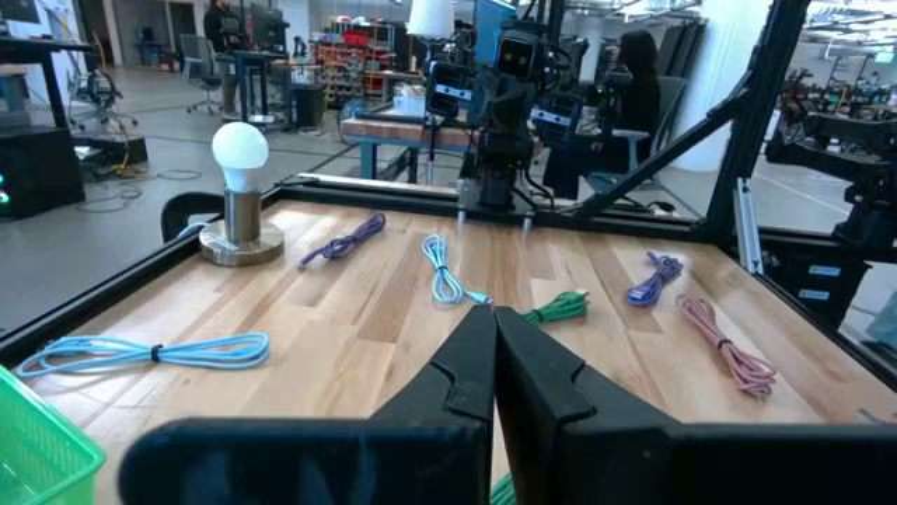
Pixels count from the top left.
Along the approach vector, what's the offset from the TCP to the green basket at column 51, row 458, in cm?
9.4
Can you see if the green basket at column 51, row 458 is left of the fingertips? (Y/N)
Y
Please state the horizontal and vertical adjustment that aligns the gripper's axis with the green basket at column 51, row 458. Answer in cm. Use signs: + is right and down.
(-22.7, 13.0)
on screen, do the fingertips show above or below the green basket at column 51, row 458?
above
